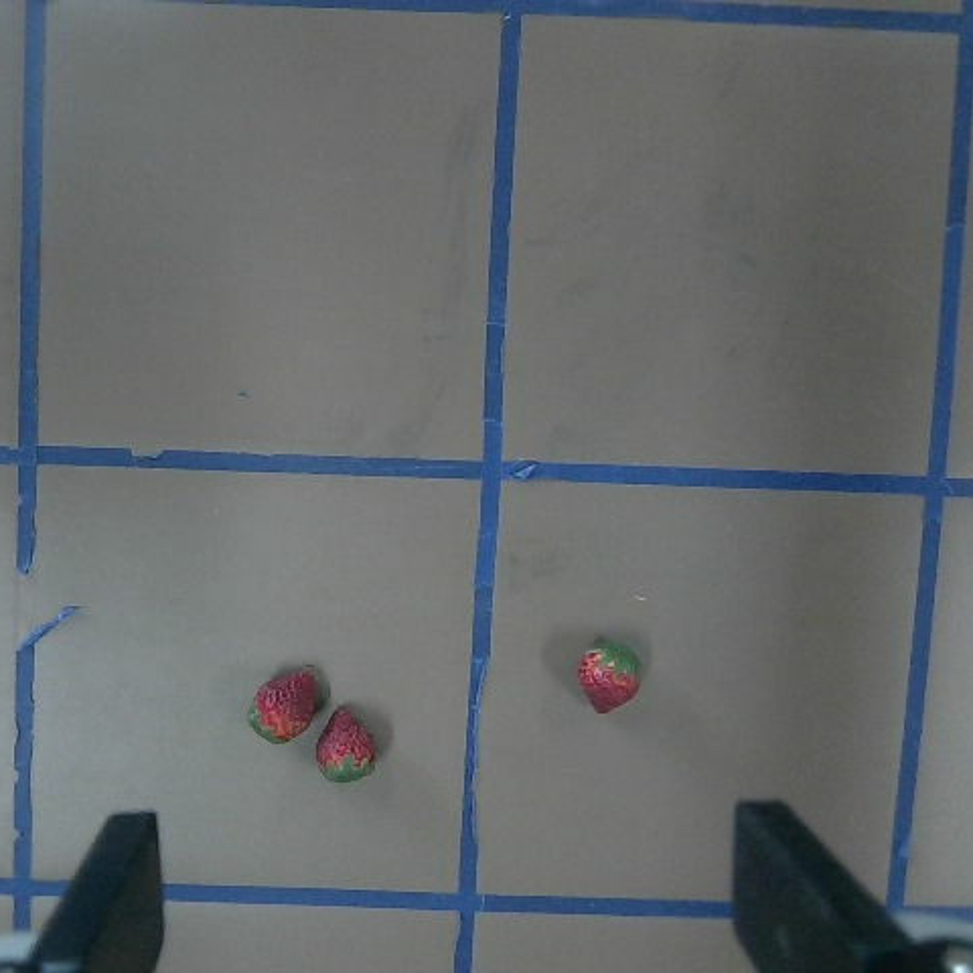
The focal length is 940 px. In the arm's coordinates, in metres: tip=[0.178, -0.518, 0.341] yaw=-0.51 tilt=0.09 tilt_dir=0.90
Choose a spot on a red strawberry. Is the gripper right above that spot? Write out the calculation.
Red strawberry: pixel (347, 749)
Spot straight below the gripper: (391, 586)
Offset right in the image ≈ -0.025 m
Offset up in the image ≈ -0.082 m
Image right, in the arm's axes = (cos(yaw), sin(yaw)) = (cos(-0.51), sin(-0.51)) = (0.873, -0.488)
Image up, in the arm's axes = (-sin(yaw), cos(yaw)) = (0.488, 0.873)
Move = offset right × image right + offset up × image up = -0.025 × (0.873, -0.488) + (-0.082) × (0.488, 0.873) = (-0.062, -0.059) m
Goal = tip + move = (0.178, -0.518) + (-0.062, -0.059) = (0.116, -0.577) m
Distance to move = √((-0.062)² + (-0.059)²) = 0.086 m
Lined up (within 0.02 m)? 0.086 ≥ 0.02, so no
